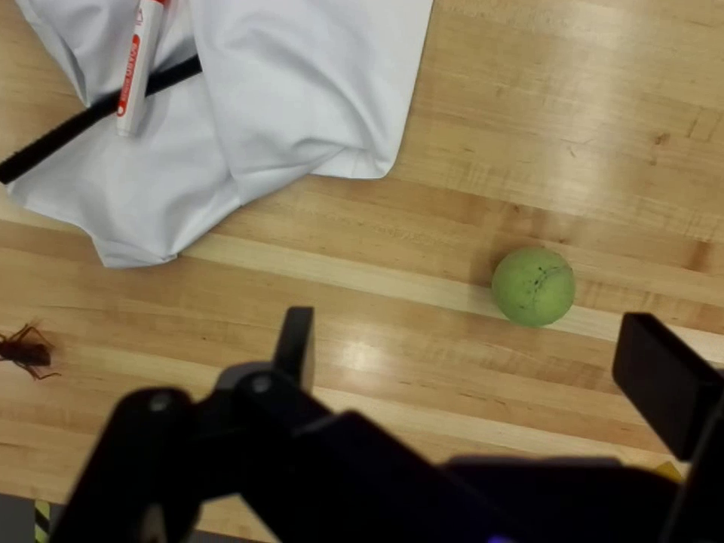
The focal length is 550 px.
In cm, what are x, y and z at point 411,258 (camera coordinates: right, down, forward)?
(4.3, -1.2, 48.1)

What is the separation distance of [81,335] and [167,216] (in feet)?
0.51

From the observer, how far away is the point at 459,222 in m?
0.47

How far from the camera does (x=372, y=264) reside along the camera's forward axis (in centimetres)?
48.4

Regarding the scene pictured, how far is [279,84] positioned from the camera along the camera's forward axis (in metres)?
0.41

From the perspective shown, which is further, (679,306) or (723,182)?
(679,306)

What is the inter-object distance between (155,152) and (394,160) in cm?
18.7

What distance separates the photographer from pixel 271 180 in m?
0.44

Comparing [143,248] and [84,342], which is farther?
[84,342]

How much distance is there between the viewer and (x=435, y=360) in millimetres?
514

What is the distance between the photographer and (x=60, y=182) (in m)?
0.43

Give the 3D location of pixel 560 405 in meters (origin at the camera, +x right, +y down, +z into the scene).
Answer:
(0.189, 0.128, 0.525)

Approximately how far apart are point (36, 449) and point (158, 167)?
328 millimetres

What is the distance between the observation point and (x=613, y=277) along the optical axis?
1.576ft

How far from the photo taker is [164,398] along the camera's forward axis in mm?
104

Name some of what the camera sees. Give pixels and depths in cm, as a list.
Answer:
- worktop [639,188]: 45.4 cm
- tabletop [639,151]: 44.4 cm
- white cloth [307,90]: 40.9 cm
- green ball [534,286]: 42.4 cm

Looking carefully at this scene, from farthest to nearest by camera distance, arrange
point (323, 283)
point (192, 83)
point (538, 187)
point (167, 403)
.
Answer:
point (323, 283)
point (538, 187)
point (192, 83)
point (167, 403)

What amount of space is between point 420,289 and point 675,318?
229mm
